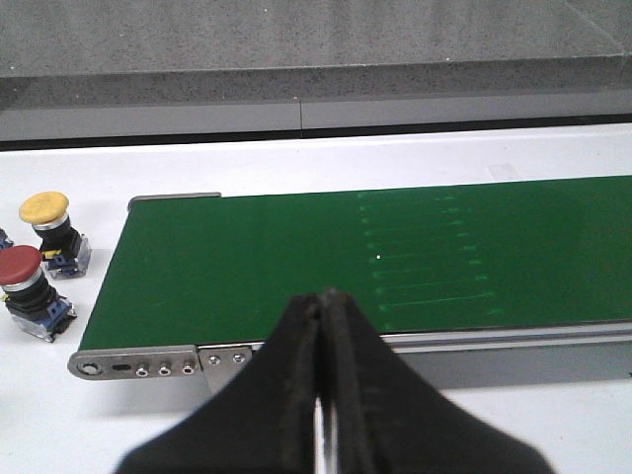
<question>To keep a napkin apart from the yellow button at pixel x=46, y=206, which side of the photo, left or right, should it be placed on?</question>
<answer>Right</answer>
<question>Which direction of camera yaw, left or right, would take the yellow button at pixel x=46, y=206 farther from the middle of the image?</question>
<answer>Right</answer>
